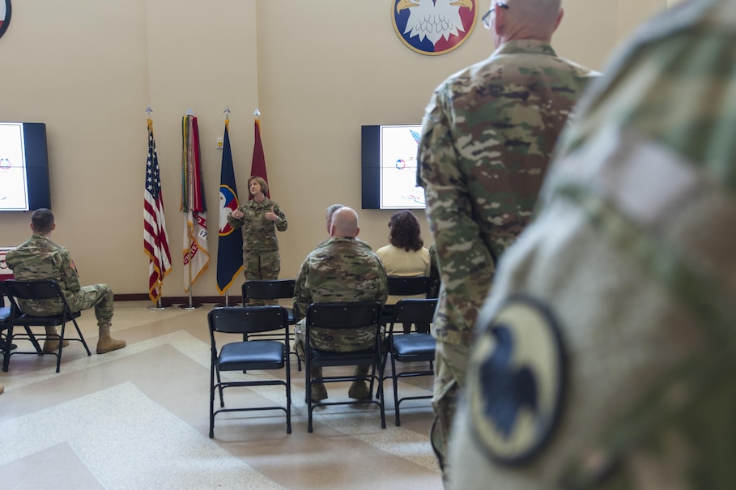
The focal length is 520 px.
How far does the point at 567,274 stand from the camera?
342 millimetres

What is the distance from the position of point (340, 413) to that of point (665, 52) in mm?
3194

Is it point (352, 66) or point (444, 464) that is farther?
point (352, 66)

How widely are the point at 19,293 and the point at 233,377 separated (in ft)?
6.07

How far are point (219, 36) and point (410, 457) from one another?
18.6ft

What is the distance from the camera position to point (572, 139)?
390 millimetres

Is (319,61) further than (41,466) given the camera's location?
Yes

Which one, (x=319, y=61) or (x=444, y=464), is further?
(x=319, y=61)

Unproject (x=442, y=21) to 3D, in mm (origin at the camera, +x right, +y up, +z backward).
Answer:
(963, 2901, -6906)

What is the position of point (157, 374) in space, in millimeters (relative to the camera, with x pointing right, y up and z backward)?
(-1645, -1013, -3955)

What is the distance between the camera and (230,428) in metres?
3.04

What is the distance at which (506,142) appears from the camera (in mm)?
1251

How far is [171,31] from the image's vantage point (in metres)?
6.40

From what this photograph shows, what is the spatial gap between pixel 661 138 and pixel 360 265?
288 cm

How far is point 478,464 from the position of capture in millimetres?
388

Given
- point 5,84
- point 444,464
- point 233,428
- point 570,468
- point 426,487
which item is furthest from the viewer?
point 5,84

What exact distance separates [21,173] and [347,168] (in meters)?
4.00

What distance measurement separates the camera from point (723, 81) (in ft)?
1.03

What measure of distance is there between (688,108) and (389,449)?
2.76 m

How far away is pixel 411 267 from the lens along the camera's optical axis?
13.6 feet

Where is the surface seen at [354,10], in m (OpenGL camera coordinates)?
(-0.18, 3.00, -6.78)

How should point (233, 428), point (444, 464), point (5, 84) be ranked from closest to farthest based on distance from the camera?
point (444, 464) → point (233, 428) → point (5, 84)

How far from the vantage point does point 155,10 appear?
20.9ft
